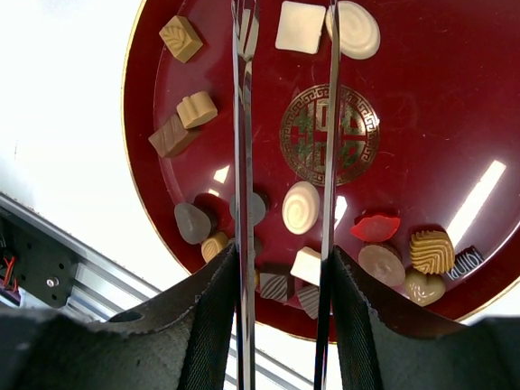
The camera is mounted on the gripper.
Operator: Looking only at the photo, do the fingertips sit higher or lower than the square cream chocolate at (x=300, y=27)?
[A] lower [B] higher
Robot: [A] lower
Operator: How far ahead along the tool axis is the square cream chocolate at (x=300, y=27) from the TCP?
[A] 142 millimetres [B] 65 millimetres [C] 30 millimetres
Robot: [A] 142 millimetres
